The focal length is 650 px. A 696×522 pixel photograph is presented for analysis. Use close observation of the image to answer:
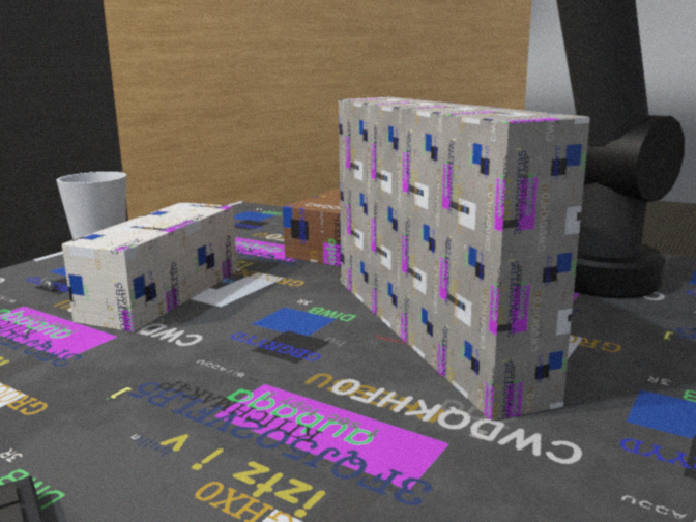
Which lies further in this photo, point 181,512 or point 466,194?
point 466,194

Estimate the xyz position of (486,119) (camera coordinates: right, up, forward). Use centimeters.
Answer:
(8.2, 8.4, 39.5)

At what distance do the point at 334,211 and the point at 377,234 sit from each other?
0.166 m

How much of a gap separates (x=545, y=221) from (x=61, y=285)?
528mm

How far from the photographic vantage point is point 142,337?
1.843 feet

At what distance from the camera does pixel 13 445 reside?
399 millimetres

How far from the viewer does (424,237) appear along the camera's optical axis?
0.492m

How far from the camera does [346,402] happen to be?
0.453m

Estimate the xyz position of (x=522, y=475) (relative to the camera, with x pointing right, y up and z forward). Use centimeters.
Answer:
(9.8, -12.1, 37.4)

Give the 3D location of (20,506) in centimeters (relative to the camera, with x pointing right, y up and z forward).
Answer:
(-16.7, -12.6, 32.2)

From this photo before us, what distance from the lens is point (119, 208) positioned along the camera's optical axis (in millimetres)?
783

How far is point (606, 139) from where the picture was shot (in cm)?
61.4

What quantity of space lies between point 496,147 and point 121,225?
401 millimetres

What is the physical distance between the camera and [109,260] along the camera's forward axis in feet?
1.829

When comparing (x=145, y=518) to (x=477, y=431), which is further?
(x=477, y=431)

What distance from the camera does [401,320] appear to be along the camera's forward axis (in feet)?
1.807

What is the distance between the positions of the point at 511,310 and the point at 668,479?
0.123m

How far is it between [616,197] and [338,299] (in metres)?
0.280

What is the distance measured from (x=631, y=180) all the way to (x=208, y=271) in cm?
41.6

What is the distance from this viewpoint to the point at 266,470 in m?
0.376
